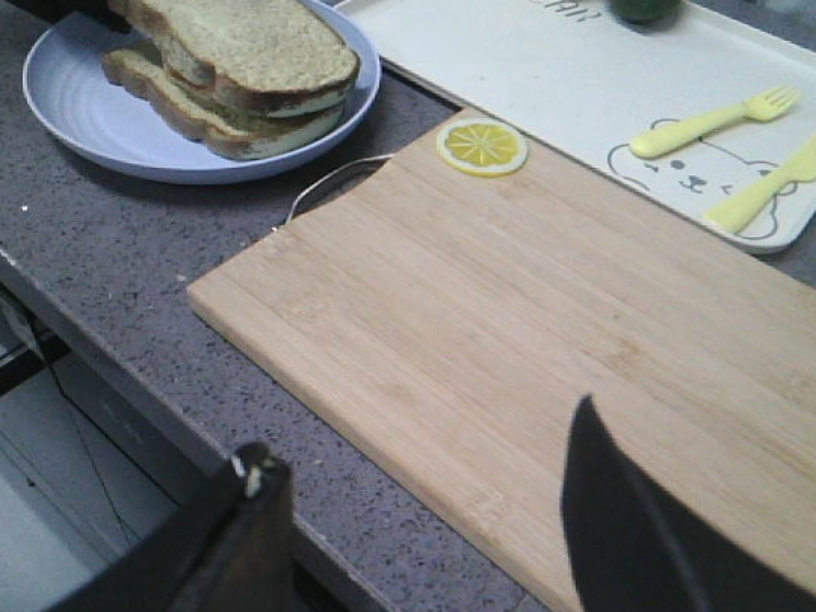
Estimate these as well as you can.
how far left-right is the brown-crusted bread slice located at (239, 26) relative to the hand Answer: I'd say 11.2 cm to the left.
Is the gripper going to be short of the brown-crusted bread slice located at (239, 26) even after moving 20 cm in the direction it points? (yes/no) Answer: Yes.
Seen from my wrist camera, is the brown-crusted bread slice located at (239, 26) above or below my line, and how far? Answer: Estimate: 6.0 cm up.
